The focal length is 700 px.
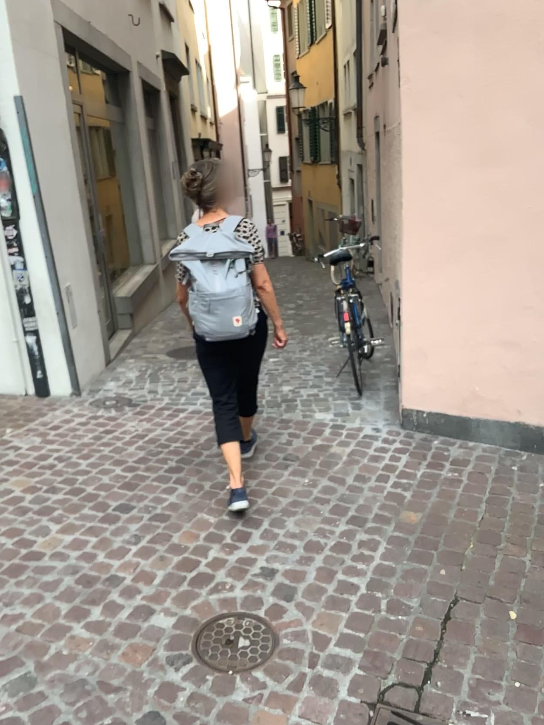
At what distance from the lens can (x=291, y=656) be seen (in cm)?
234

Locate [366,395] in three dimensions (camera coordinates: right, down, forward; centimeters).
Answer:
(62, 22, 461)

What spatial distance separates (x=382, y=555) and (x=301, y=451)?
105 centimetres

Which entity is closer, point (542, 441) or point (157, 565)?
point (157, 565)

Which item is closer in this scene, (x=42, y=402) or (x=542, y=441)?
(x=542, y=441)

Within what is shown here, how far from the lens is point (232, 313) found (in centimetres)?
302

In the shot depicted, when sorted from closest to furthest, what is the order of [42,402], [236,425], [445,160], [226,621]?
[226,621], [236,425], [445,160], [42,402]

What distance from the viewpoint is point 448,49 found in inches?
133

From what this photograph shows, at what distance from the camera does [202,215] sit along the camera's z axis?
312cm

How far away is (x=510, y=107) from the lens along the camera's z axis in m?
3.29

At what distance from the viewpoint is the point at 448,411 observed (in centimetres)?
393

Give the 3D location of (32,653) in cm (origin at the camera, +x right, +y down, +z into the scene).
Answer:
(-80, 98, 235)

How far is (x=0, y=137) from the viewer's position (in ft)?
14.8

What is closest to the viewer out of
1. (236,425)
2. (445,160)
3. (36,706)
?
(36,706)

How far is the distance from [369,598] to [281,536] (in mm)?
538

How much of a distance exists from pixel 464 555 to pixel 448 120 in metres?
2.08

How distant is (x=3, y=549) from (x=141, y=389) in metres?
2.03

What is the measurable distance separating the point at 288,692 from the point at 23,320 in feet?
11.2

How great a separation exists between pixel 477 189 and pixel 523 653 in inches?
85.4

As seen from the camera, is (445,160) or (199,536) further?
(445,160)

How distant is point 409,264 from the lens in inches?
150

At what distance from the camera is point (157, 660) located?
2322mm

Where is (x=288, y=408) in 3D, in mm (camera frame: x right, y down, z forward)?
(102, 292, 4438)
